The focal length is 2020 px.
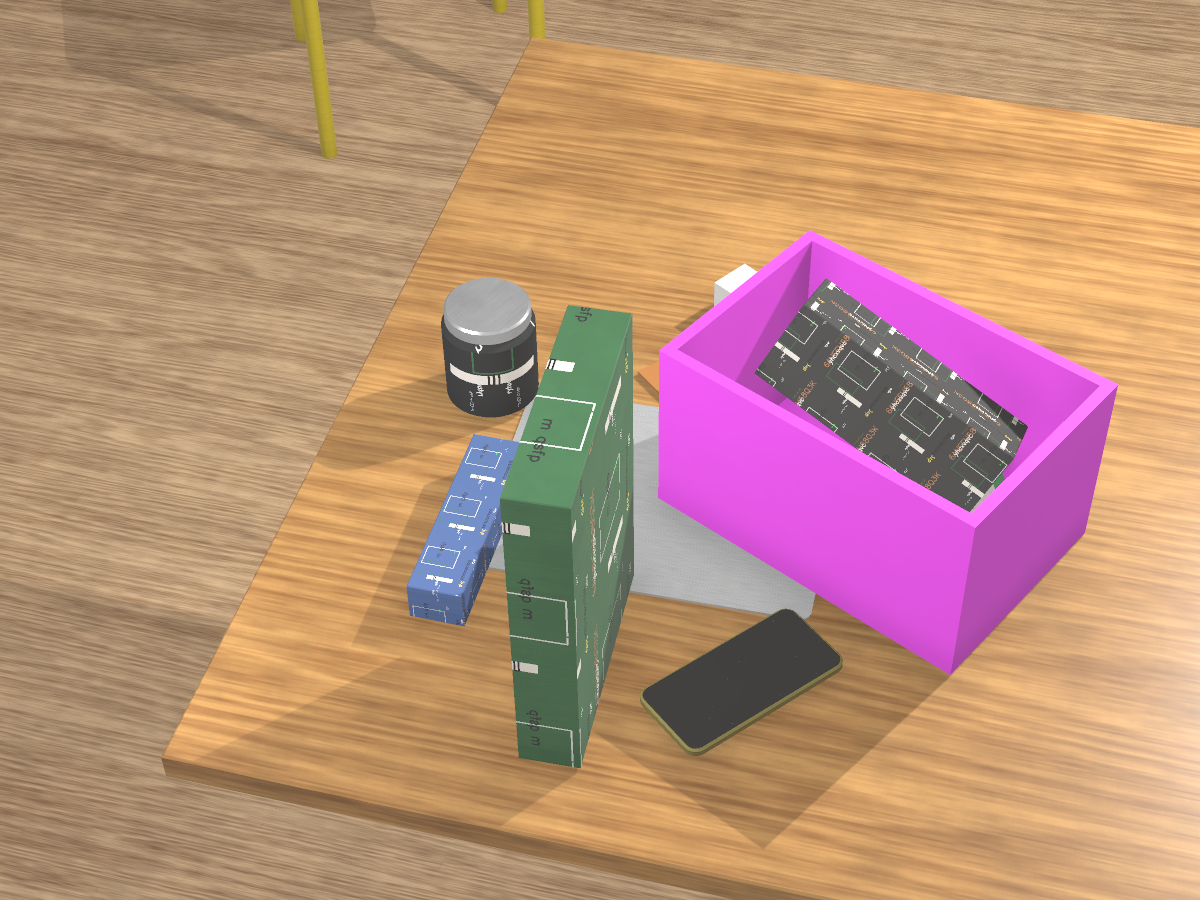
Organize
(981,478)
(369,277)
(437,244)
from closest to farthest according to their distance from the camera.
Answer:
(981,478) < (437,244) < (369,277)

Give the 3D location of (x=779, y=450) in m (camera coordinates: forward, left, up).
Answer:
(1.583, -0.140, 0.000)

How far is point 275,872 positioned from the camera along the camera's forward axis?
250.2cm

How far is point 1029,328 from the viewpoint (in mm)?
1888

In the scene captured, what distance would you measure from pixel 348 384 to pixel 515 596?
1.765 metres

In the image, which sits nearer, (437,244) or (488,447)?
(488,447)

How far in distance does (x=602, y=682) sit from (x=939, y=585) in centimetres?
27.2

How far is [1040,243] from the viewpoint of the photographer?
197.6 centimetres

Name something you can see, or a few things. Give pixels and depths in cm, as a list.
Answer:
- box (891, 398): 158.5 cm
- jar (490, 347): 174.8 cm

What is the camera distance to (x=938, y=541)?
4.960 feet

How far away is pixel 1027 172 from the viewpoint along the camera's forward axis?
6.749 ft

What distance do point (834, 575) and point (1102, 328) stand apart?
0.439 m

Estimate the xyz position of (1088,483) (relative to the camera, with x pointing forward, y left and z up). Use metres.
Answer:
(1.641, -0.396, -0.027)

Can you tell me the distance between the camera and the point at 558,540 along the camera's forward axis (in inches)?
53.47

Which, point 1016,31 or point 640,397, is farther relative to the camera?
point 1016,31

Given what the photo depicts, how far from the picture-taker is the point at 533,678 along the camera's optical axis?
1470 millimetres

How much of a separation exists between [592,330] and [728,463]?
9.12 inches

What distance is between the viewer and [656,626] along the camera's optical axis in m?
1.637
